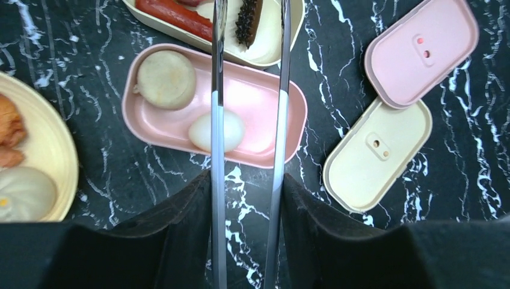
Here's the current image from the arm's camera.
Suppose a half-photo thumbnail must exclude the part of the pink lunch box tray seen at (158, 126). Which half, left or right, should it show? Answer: right
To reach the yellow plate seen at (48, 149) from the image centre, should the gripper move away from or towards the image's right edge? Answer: away from
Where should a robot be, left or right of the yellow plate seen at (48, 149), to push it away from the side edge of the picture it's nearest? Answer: left
